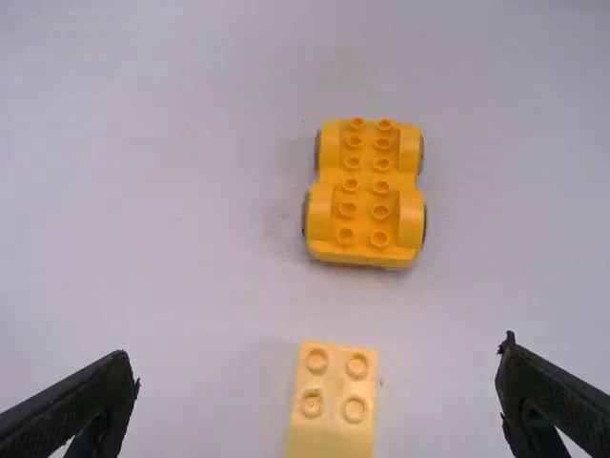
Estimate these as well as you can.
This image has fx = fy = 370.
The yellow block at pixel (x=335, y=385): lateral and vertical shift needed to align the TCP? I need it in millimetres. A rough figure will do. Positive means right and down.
8, 44
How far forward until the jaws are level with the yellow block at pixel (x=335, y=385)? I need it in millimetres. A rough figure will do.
34
